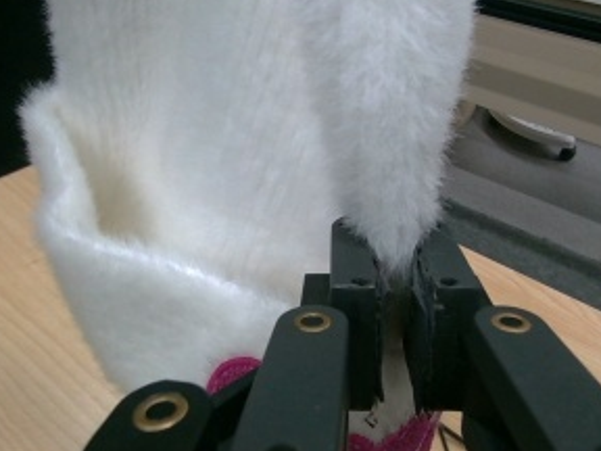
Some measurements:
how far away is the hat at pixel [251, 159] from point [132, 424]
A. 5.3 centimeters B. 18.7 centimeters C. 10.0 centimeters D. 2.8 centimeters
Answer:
C
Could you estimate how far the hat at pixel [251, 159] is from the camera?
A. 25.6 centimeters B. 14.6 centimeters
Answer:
B
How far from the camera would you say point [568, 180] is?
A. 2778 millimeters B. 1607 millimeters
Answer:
B
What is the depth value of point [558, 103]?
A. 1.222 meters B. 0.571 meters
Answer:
A
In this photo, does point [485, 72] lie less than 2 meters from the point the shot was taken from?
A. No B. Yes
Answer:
B
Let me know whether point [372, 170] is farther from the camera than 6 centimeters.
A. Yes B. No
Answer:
A
